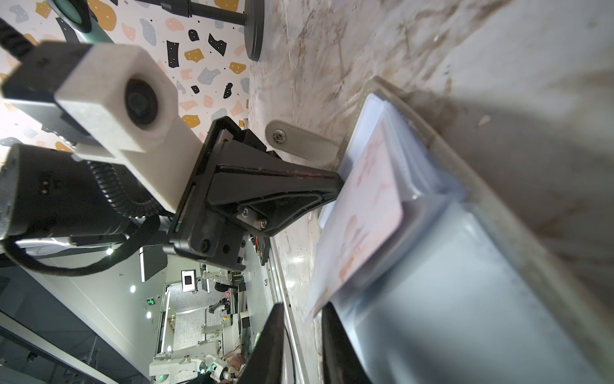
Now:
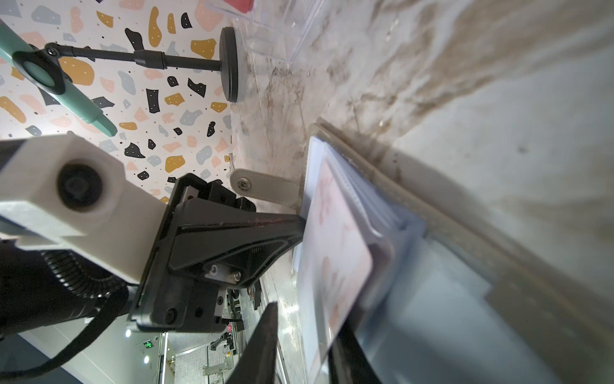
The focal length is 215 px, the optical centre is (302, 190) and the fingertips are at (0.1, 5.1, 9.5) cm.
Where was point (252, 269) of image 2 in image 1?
[279, 220]
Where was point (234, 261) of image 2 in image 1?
[263, 209]
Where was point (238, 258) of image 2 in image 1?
[267, 206]
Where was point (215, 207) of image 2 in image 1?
[254, 152]
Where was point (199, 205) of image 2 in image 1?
[237, 148]
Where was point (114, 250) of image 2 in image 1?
[159, 175]
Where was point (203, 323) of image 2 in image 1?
[229, 258]
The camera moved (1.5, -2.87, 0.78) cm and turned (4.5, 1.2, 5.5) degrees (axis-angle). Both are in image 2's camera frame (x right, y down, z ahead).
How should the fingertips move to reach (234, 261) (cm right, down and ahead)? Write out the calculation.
In image 1: (263, 209)
Lens distortion: small, but non-square pixels can throw off triangulation
Depth by eye ≈ 14.9 cm
Right of the camera ≈ -4.7 cm
Down from the camera ≈ 4.6 cm
Offset = (right, down, depth) - fingertips = (-4.7, 4.6, 14.9) - (0.1, 5.1, 9.5) = (-4.8, -0.5, 5.4) cm
Between the fingers? no
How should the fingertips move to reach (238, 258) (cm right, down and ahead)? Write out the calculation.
In image 1: (267, 206)
Lens distortion: small, but non-square pixels can throw off triangulation
Depth by eye ≈ 15.1 cm
Right of the camera ≈ -4.5 cm
Down from the camera ≈ 4.4 cm
Offset = (right, down, depth) - fingertips = (-4.5, 4.4, 15.1) - (0.1, 5.1, 9.5) = (-4.6, -0.7, 5.6) cm
Between the fingers? no
